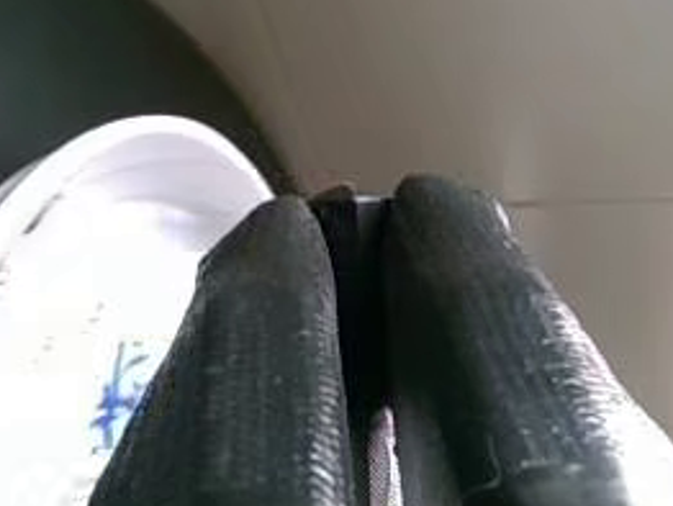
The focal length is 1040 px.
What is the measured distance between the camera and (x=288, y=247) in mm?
81

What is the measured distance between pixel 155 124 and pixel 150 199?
35mm

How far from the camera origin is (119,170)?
20.5 centimetres

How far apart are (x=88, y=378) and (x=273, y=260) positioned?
0.151 meters

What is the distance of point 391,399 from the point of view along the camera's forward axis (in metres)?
0.080

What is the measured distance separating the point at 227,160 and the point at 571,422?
180 millimetres

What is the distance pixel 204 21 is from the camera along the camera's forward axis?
14.10 inches

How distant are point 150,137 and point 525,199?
254 mm

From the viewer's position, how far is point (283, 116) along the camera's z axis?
0.397 metres

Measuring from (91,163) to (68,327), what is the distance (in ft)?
0.135

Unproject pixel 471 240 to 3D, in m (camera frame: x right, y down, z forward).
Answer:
(0.010, -0.001, 0.082)

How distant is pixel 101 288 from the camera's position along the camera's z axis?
22.2 centimetres

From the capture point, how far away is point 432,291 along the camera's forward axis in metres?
0.077

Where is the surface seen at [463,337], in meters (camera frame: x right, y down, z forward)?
(0.008, 0.005, 0.071)

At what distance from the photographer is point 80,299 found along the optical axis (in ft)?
0.701

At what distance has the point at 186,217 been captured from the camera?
0.247 m

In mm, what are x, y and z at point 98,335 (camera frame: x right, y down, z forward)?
(-51, 17, 221)
